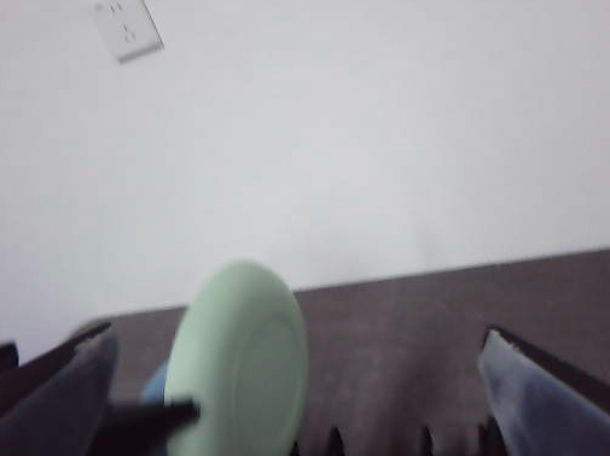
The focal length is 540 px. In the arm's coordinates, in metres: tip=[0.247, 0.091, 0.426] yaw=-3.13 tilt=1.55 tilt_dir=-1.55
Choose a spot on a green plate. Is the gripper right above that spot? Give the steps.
Green plate: pixel (238, 355)
Where the gripper would land: below the picture
Offset right in the picture: about -0.085 m
Offset up in the picture: about 0.208 m
Picture right, in the arm's axes = (cos(yaw), sin(yaw)) = (cos(-3.13), sin(-3.13)) = (-1.000, -0.012)
Picture up, in the arm's axes = (-sin(yaw), cos(yaw)) = (0.012, -1.000)
Move = offset right * picture right + offset up * picture up = -0.085 * (-1.000, -0.012) + 0.208 * (0.012, -1.000) = (0.087, -0.207) m
Goal = tip + move = (0.247, 0.091) + (0.087, -0.207) = (0.334, -0.116) m
Distance to move = sqrt(0.087^2 + (-0.207)^2) = 0.225 m
Lined up (within 0.02 m)? 0.225 >= 0.02, so no
